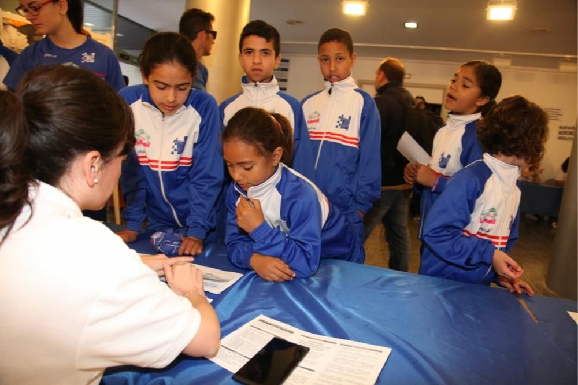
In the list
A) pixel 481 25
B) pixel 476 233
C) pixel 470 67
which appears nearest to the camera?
pixel 476 233

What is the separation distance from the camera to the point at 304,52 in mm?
10273

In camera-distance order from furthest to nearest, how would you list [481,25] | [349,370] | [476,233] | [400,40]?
[400,40] → [481,25] → [476,233] → [349,370]

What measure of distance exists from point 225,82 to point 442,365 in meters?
3.73

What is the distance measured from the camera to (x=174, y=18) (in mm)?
8336

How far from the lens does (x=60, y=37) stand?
2.17 m

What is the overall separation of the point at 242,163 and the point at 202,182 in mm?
389

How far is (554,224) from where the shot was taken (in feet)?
22.5

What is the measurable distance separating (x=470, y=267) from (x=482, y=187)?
0.34m

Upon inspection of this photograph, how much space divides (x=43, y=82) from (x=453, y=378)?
111 cm

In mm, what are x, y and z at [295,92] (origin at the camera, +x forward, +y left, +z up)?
(10914, -167, 2749)

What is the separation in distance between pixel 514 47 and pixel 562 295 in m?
5.80

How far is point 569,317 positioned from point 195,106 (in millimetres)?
1712

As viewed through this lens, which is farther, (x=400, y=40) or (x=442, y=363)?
(x=400, y=40)

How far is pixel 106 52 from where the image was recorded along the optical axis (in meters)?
2.24

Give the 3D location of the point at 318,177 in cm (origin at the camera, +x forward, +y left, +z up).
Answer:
(231, -17, 9)

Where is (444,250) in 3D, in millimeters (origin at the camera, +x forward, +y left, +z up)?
(1603, -631, -235)

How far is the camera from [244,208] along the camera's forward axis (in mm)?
1479

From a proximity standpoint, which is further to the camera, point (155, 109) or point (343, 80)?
point (343, 80)

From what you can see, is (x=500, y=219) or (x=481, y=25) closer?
(x=500, y=219)

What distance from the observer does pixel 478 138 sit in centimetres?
183

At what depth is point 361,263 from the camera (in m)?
2.00

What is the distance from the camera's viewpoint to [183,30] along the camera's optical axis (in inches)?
107
